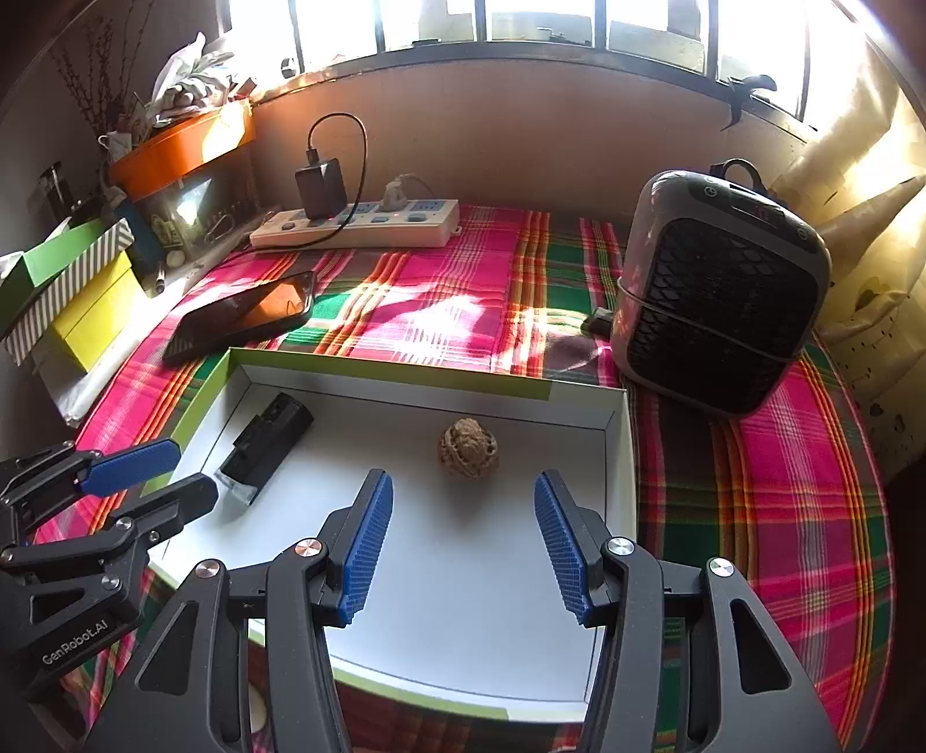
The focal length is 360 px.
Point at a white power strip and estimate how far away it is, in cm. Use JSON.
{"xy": [426, 223], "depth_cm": 31.7}
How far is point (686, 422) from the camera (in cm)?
18.7
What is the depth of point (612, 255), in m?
0.32
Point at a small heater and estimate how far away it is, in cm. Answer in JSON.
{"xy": [724, 281], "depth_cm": 12.9}
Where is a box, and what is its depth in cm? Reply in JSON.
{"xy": [464, 626], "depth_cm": 12.9}
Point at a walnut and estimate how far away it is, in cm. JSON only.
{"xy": [467, 450], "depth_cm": 15.7}
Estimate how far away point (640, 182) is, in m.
0.34
